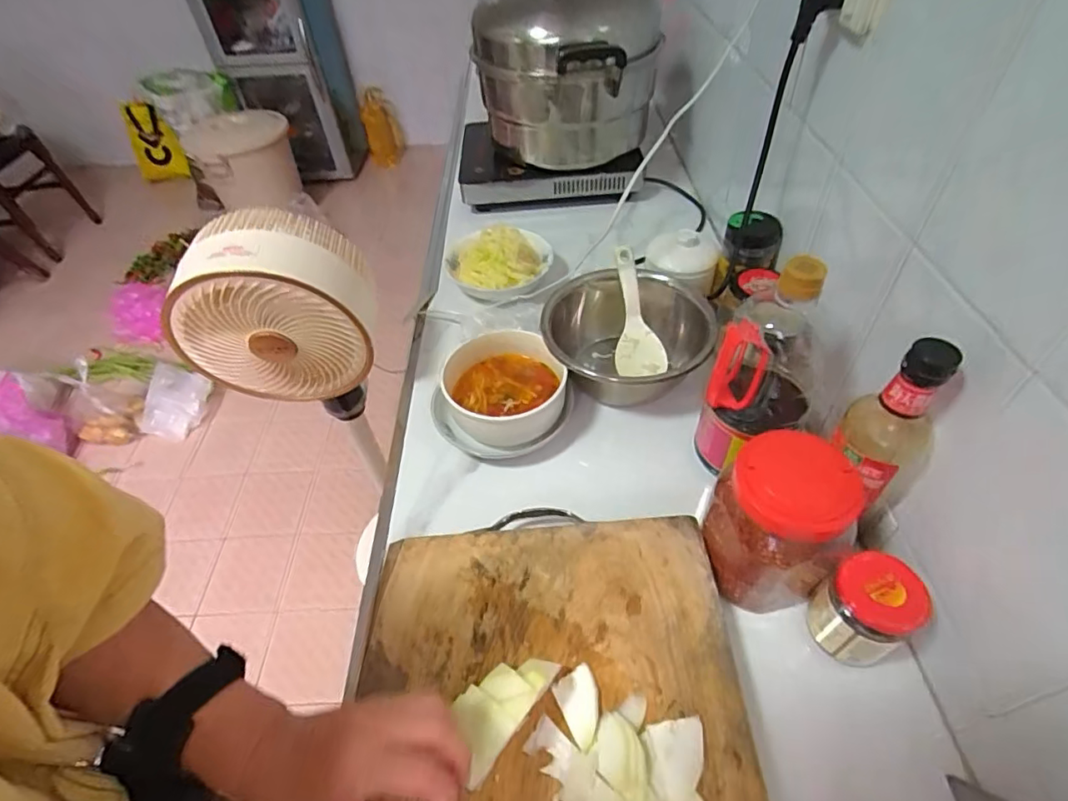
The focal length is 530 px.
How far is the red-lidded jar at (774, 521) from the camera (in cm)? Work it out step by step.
Edge pixels: (780, 429), (780, 609)
True span parallel to the image plane ≈ 16.1 cm
Span in pixels = 609 - 429 = 180 px
Depth = focal length × true span / span in pixels = 530 × 16.1 / 180 = 47.4 cm
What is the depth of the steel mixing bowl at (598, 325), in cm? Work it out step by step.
Edge pixels: (540, 328), (718, 328)
True span parallel to the image plane ≈ 23.3 cm
Span in pixels = 718 - 540 = 178 px
Depth = focal length × true span / span in pixels = 530 × 23.3 / 178 = 69.4 cm
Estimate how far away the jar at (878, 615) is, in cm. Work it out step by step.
Edge pixels: (823, 652), (909, 566)
True span parallel to the image plane ≈ 10.3 cm
Span in pixels = √((909 - 823)² + (652 - 566)²) = 122 px
Depth = focal length × true span / span in pixels = 530 × 10.3 / 122 = 44.7 cm
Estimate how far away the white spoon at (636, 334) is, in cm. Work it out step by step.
Edge pixels: (629, 247), (629, 377)
True span parallel to the image plane ≈ 17.4 cm
Span in pixels = 377 - 247 = 130 px
Depth = focal length × true span / span in pixels = 530 × 17.4 / 130 = 70.9 cm
